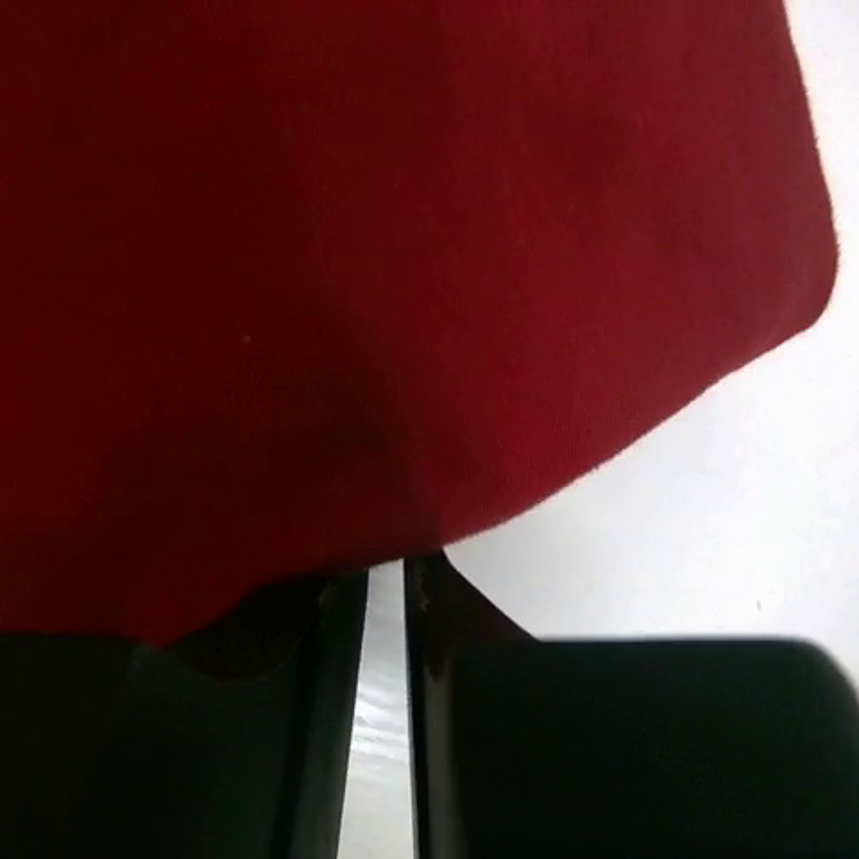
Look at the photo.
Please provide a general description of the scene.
A large piece of red fabric fills most of the upper and left portions of the view, set against a bright white surface. Two dark gripper fingers extend from the bottom edge, with a narrow gap between them.
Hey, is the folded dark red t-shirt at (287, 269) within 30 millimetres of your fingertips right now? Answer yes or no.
no
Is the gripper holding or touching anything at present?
The tips of the gripper meet the edge of the red fabric, but it is unclear whether they are actually touching or gripping it.
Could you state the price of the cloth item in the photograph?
The photograph does not reveal this.
